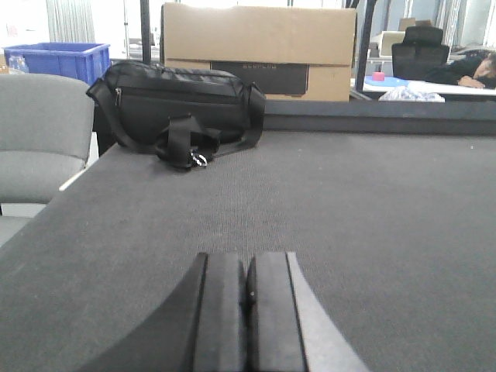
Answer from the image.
I'd like to know the width of the black bag at 173,109. Reply in plain English.
Answer:
Maybe 32.0 cm.
Give the 3D distance separating the black bag at 173,109 and the blue bin at 59,59. Reply in plain English.
Answer:
It's about 82.6 cm.
Estimate depth: the blue bin at 59,59. Reply in plain English.
Answer:
Close to 136.0 cm.
I want to know how far the black bag at 173,109 is from the camera. Reply in plain English.
Answer:
It's about 76.2 cm away.
